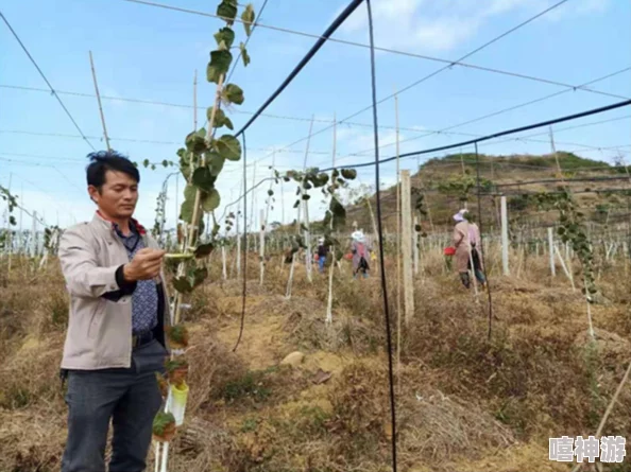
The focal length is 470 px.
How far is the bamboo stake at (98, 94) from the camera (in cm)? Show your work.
Opposite edges: (88, 51), (109, 151)
Real size ~ 34.4 cm
Size in the image = sqrt((109 - 88)**2 + (151 - 51)**2) = 102 px
Distance from the camera = focal length * real size / size in the image = 470 * 34.4 / 102 = 158.5 cm
